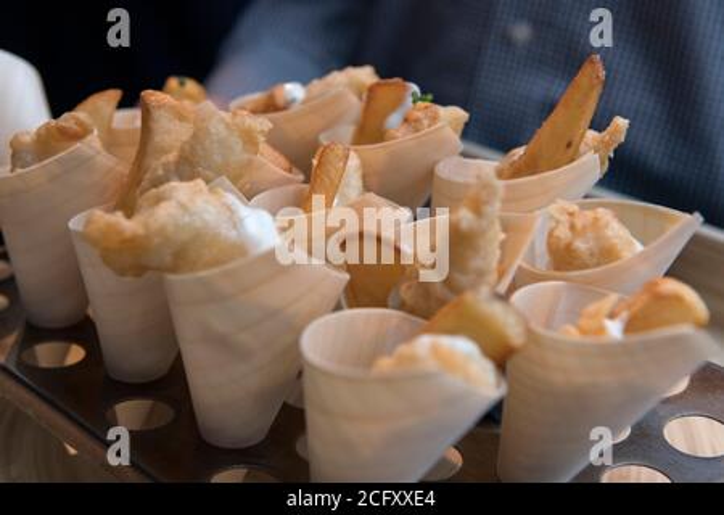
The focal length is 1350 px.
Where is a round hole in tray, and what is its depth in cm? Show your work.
Location: (633, 475)
Endpoints: (602, 475), (670, 480)
Apparent span = √((670 − 602)² + (480 − 475)²) = 68 px
True span ≈ 2.2 cm
Distance = focal length × true span ÷ apparent span = 1350 × 2.2 ÷ 68 = 43.7 cm
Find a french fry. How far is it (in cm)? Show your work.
Location: (562, 126)
Endpoints: (518, 177), (604, 70)
Apparent span = √((604 − 518)² + (177 − 70)²) = 137 px
True span ≈ 4.8 cm
Distance = focal length × true span ÷ apparent span = 1350 × 4.8 ÷ 137 = 47.3 cm
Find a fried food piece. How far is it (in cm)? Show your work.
Location: (181, 230)
Endpoints: (87, 238), (272, 222)
Apparent span = √((272 − 87)² + (238 − 222)²) = 186 px
True span ≈ 5.5 cm
Distance = focal length × true span ÷ apparent span = 1350 × 5.5 ÷ 186 = 39.9 cm
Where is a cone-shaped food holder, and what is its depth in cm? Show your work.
Location: (378, 403)
Endpoints: (304, 333), (440, 457)
Apparent span = √((440 − 304)² + (457 − 333)²) = 184 px
True span ≈ 5.1 cm
Distance = focal length × true span ÷ apparent span = 1350 × 5.1 ÷ 184 = 37.4 cm
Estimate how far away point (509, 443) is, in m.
0.418
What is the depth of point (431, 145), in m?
0.514
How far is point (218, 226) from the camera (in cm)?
40.6
